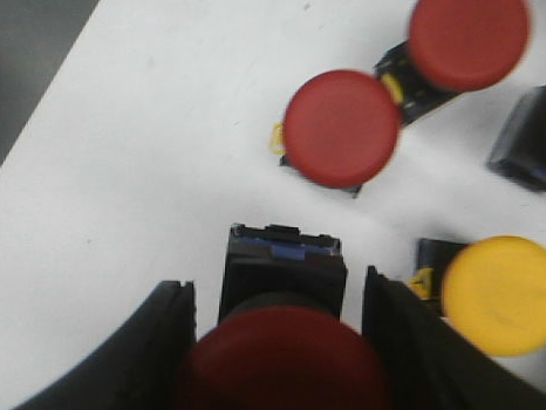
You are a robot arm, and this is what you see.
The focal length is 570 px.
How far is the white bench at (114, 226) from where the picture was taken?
Approximately 26.2 cm.

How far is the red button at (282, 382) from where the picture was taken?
Approximately 9.6 cm.

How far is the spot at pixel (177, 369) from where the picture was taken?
Approximately 10.6 cm.

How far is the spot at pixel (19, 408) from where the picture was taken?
Approximately 7.5 cm.

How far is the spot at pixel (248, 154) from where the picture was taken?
Approximately 26.0 cm.

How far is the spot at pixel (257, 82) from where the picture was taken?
Approximately 26.0 cm.

